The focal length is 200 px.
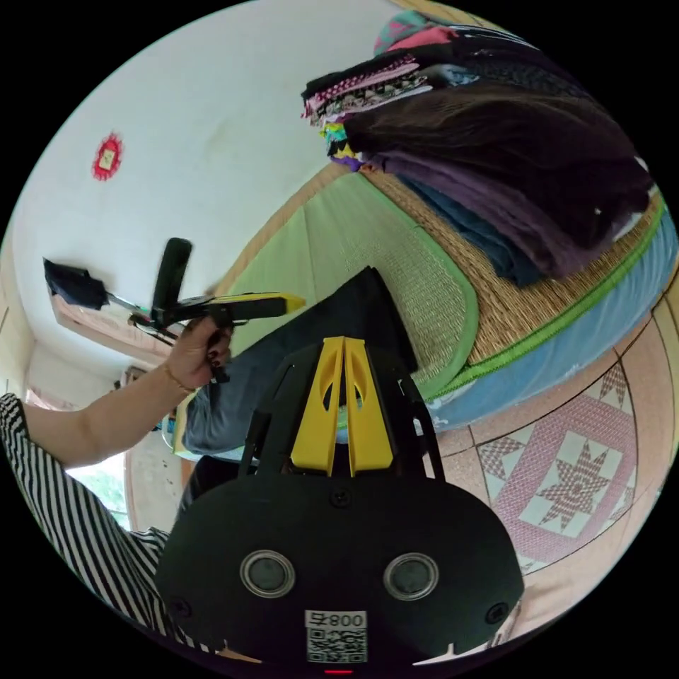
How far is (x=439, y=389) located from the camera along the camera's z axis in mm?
283

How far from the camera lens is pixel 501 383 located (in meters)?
0.26

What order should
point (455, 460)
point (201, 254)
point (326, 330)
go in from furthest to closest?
point (201, 254), point (455, 460), point (326, 330)

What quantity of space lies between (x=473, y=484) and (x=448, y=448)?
9.96 inches

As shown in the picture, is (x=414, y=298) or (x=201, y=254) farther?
(x=201, y=254)

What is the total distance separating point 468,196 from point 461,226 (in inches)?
2.70

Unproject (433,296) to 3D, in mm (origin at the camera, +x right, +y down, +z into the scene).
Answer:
(164, -92, 335)

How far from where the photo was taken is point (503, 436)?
2.485 feet

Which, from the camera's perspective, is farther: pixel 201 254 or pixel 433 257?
pixel 201 254

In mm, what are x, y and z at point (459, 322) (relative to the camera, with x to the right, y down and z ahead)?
(189, -38, 291)

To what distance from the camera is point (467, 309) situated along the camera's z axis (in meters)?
0.29

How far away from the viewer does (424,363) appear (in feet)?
1.02

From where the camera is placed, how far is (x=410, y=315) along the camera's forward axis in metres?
0.35

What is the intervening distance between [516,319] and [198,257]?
1.92m

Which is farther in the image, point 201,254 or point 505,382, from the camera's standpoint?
point 201,254

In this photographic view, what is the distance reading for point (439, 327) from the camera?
31.2 centimetres

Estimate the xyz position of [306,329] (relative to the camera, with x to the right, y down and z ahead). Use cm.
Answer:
(-9.0, -4.2, 49.7)

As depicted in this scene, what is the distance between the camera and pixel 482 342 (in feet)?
0.85

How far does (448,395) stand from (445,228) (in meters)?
0.34

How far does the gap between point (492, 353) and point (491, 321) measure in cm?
5.1

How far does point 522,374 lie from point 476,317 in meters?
0.12

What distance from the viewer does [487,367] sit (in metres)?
0.25

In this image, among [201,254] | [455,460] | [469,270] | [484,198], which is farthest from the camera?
[201,254]
